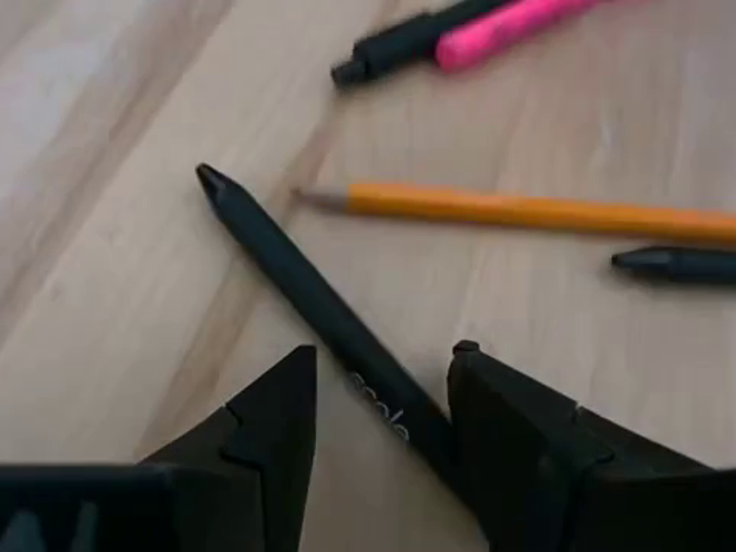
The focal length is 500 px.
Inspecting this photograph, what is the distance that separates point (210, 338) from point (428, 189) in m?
0.07

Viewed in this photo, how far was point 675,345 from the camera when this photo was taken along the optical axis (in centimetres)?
13.0

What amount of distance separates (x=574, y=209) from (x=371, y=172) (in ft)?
0.18

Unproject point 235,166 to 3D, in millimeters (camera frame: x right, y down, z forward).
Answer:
(-35, -29, 129)

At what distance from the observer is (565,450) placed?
6.4 centimetres

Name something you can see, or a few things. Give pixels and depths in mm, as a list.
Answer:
- black pen [299,299]: 113 mm

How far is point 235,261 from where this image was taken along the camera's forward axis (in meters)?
0.12

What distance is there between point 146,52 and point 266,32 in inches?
1.41

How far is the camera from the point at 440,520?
104 mm

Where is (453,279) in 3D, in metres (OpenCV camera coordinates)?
(0.021, 0.001, 0.127)

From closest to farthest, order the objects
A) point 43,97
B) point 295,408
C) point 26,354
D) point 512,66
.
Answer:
1. point 295,408
2. point 26,354
3. point 43,97
4. point 512,66

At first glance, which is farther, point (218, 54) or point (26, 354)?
point (218, 54)

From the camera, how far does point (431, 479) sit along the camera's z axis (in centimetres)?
10.7

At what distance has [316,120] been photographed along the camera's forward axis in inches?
5.49

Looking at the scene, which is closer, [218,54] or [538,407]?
[538,407]

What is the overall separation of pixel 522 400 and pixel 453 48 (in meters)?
0.11

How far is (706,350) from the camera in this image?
0.429 feet

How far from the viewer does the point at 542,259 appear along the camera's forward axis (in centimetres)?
13.3
